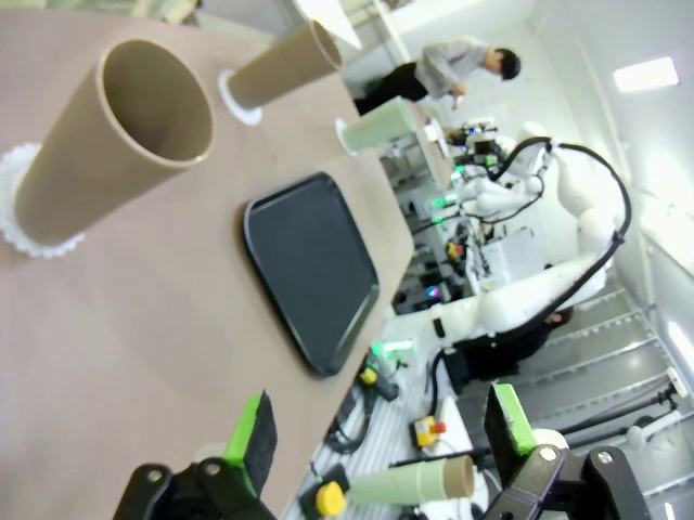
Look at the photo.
The camera sees the surface at column 291, row 178 at a depth of 62.5 cm.
Along the camera's viewing axis, the surface at column 287, row 354 is 48.0 cm out.
From the lens, the surface at column 474, row 424 is about 335.7 cm away.
The photo places the surface at column 53, row 413 at a depth of 21.0 cm.
In the real scene, the surface at column 291, row 178 and the surface at column 287, row 354 are separated by 29.1 cm, point to point.
For the surface at column 86, row 320 versus the surface at column 351, row 189, the deeper object is the surface at column 351, row 189.
The distance between the lens and the surface at column 374, row 16 is 336.0 cm.
